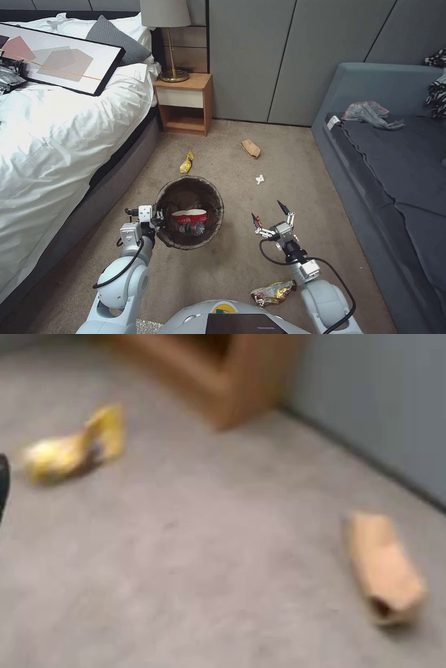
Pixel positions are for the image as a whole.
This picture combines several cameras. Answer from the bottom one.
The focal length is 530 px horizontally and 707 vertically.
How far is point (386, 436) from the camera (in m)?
1.236
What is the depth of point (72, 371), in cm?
109.2
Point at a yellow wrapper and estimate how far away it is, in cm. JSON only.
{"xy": [74, 445], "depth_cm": 81.3}
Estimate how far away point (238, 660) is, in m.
0.604
